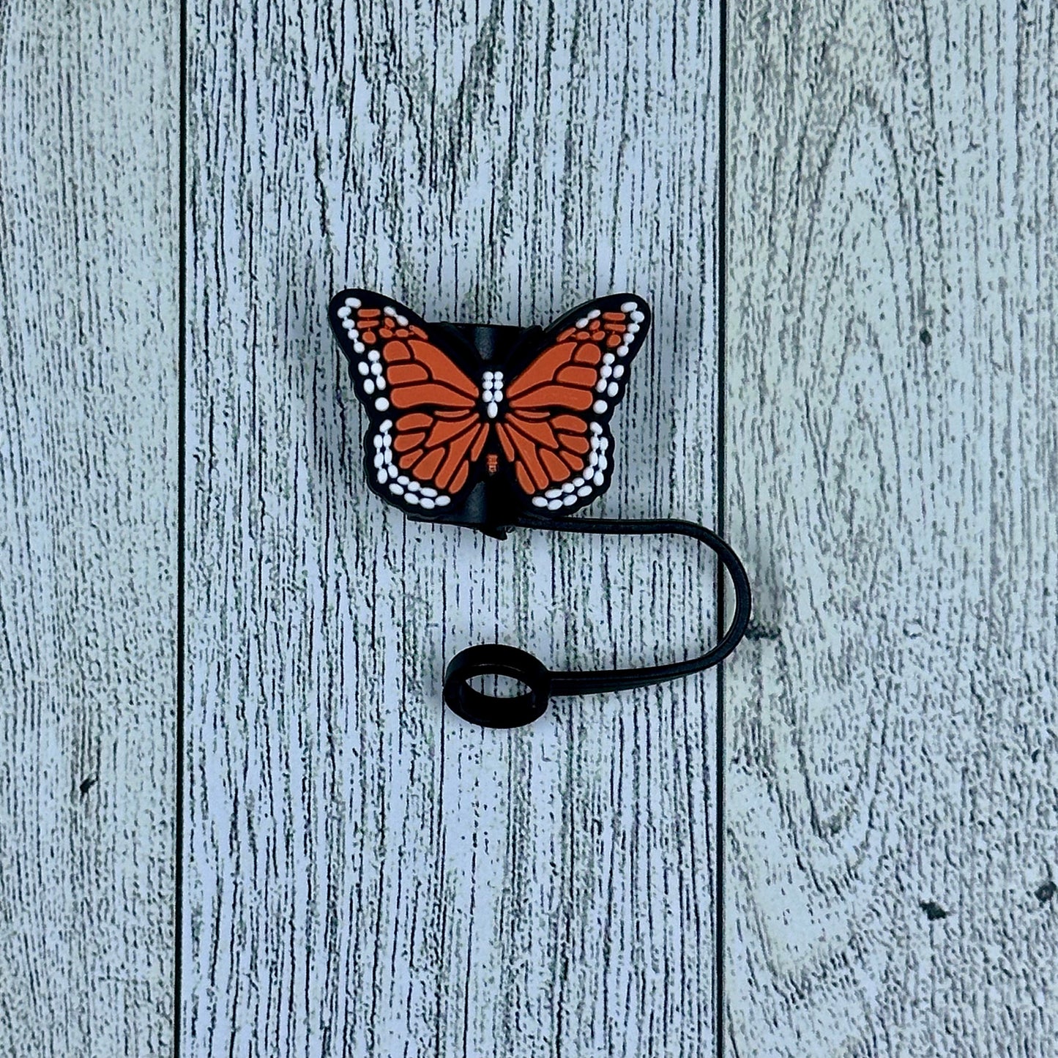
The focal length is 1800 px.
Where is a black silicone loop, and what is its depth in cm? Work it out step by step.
Location: (584, 680)
Endpoints: (451, 708), (741, 562)
Apparent size = √((741 − 451)² + (708 − 562)²) = 325 px
True size ≈ 3.4 cm
Distance from the camera = focal length × true size ÷ apparent size = 1800 × 3.4 ÷ 325 = 18.8 cm
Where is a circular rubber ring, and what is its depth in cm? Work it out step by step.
Location: (492, 703)
Endpoints: (444, 679), (548, 692)
Apparent size = √((548 − 444)² + (692 − 679)²) = 105 px
True size ≈ 1.1 cm
Distance from the camera = focal length × true size ÷ apparent size = 1800 × 1.1 ÷ 105 = 18.9 cm
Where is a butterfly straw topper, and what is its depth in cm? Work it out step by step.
Location: (508, 455)
Endpoints: (368, 290), (622, 687)
Apparent size = √((622 − 368)² + (687 − 290)²) = 471 px
True size ≈ 4.9 cm
Distance from the camera = focal length × true size ÷ apparent size = 1800 × 4.9 ÷ 471 = 18.7 cm
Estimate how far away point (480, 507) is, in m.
0.19
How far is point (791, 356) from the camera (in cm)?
19.7
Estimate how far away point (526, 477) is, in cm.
18.8
